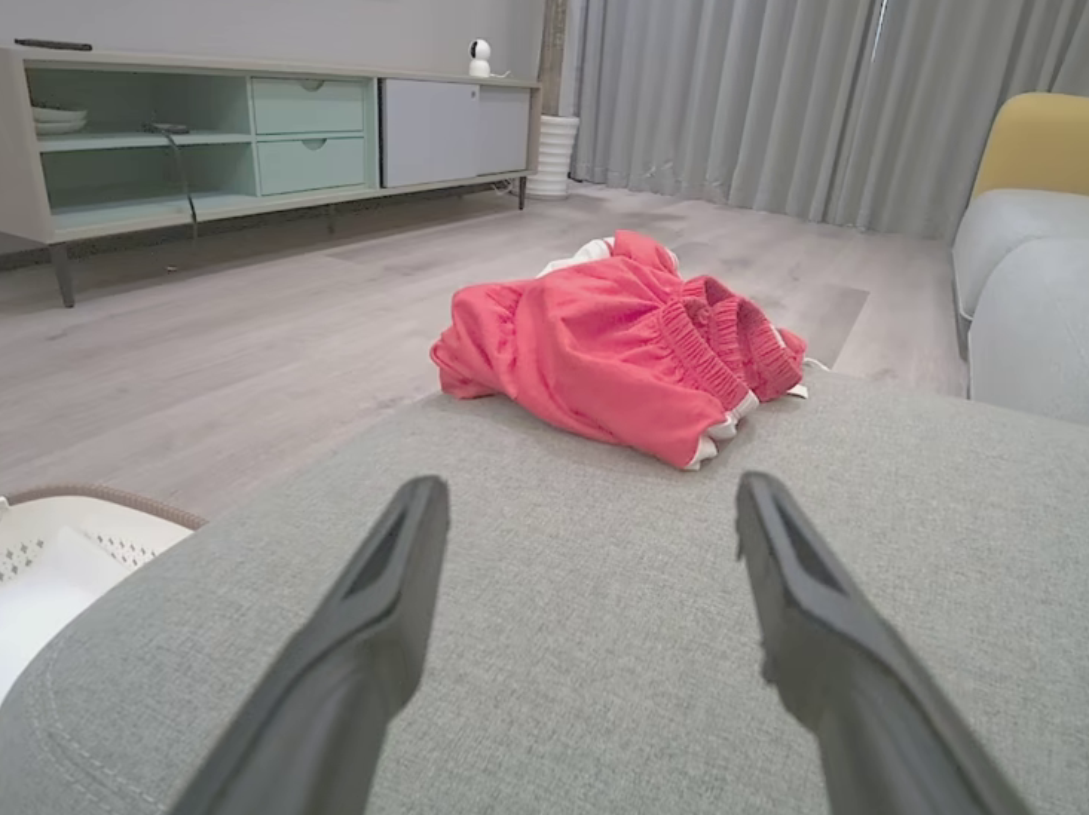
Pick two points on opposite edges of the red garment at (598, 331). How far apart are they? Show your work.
True size ~ 20.7 cm
Edges: (464, 289), (787, 391)
Apparent size = sqrt((787 - 464)**2 + (391 - 289)**2) = 339 px
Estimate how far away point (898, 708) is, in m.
0.067
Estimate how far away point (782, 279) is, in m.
2.400
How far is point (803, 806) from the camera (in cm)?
20.7
